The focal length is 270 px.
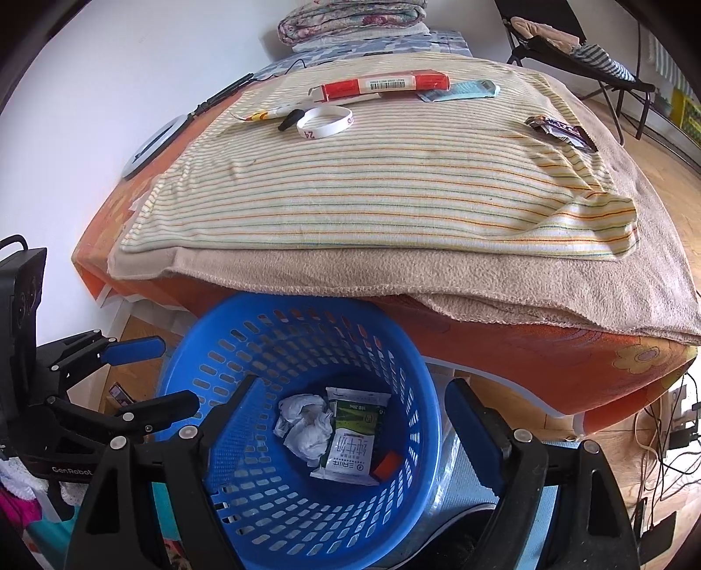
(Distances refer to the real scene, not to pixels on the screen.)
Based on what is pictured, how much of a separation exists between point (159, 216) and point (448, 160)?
11.71 inches

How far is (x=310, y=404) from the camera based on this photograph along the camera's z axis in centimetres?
37.4

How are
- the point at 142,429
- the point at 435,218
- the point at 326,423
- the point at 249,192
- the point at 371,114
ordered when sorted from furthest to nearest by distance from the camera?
the point at 326,423
the point at 371,114
the point at 249,192
the point at 435,218
the point at 142,429

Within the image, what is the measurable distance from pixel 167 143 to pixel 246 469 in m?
0.714

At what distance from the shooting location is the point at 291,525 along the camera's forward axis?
0.667 ft

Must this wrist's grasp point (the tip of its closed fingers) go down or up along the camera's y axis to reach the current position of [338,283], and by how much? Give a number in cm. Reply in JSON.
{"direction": "up", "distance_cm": 4.8}

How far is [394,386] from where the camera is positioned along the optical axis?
33.1cm

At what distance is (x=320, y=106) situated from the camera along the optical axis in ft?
0.792

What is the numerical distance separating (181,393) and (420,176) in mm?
207

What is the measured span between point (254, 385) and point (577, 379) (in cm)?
24.6

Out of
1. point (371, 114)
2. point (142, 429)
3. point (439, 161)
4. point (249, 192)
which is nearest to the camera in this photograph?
point (142, 429)

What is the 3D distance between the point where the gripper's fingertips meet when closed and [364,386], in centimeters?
27.8

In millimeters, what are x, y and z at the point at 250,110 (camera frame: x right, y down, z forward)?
(-163, -310, 326)

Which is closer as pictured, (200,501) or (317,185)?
(200,501)

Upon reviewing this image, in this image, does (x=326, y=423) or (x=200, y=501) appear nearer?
(x=200, y=501)

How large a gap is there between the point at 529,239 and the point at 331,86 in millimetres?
243

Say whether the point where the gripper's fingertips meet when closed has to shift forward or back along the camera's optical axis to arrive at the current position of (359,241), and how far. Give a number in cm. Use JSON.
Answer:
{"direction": "forward", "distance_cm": 2.0}

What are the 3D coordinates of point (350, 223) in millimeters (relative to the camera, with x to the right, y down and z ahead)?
(-1, -49, 160)

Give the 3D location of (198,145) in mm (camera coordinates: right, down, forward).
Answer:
(-239, -247, 315)

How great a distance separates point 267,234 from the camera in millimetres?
174

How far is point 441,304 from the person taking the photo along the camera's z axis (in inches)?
5.28

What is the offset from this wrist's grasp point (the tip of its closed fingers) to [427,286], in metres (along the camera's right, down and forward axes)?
(0.036, -0.045, 0.000)

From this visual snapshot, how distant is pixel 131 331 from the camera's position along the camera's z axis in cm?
64.5

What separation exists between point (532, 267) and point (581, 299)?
3.7cm

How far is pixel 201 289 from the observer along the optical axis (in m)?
0.278

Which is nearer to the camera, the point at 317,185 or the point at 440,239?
the point at 440,239

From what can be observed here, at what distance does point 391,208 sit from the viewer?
0.520 ft
